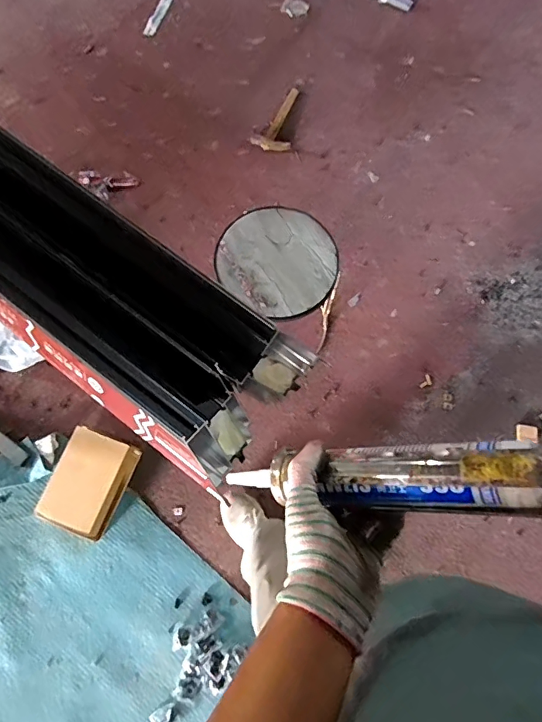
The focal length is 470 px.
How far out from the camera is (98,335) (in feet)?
1.66

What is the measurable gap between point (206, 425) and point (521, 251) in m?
1.60

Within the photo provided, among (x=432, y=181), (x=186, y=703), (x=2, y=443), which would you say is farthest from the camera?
(x=432, y=181)

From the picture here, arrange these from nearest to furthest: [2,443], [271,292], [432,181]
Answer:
[271,292]
[2,443]
[432,181]

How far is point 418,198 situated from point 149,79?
1141 mm

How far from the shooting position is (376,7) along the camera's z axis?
2.09 meters

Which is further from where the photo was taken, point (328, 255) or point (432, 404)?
point (432, 404)

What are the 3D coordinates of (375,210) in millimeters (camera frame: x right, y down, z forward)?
(379, -544, 1703)

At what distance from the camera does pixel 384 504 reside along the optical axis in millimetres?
378

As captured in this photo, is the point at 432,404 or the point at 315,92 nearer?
the point at 432,404

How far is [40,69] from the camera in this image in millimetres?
1856

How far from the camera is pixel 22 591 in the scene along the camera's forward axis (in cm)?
131.7

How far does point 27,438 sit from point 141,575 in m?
0.53

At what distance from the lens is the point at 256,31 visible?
2063mm

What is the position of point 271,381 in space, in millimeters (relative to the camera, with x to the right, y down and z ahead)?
(1, 24, 537)

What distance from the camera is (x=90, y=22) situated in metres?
1.99

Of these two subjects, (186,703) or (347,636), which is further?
(186,703)

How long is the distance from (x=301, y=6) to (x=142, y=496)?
209.8 centimetres

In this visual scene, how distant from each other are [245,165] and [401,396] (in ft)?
3.25

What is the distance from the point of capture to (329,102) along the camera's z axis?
183.0 cm

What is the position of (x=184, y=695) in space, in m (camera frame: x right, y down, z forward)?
(-0.229, 0.882, 1.238)

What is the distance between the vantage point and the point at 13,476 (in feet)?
4.51

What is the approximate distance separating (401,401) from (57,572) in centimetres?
113.8
